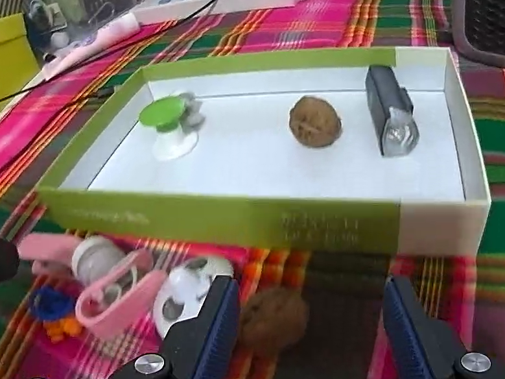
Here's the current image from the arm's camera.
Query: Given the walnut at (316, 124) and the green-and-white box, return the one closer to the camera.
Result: the green-and-white box
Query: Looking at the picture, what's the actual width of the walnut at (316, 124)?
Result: 3.1 centimeters
